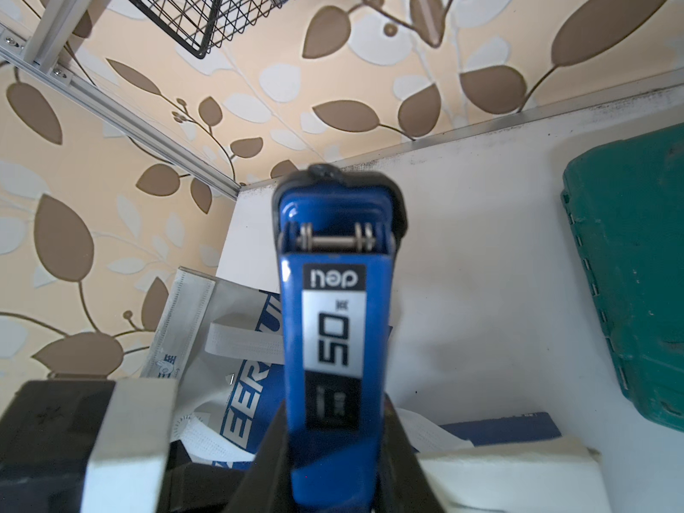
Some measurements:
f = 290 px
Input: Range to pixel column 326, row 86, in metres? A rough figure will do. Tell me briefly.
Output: About 0.44 m from the camera.
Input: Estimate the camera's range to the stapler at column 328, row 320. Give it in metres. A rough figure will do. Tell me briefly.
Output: 0.06 m from the camera.
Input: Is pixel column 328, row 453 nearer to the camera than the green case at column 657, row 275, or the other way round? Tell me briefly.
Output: pixel column 328, row 453
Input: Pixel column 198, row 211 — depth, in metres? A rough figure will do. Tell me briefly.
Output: Around 0.74 m.
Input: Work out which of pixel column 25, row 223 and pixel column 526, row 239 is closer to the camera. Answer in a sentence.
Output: Pixel column 526, row 239 is closer.
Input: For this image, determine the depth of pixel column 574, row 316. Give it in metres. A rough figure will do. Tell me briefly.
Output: Estimated at 0.32 m.
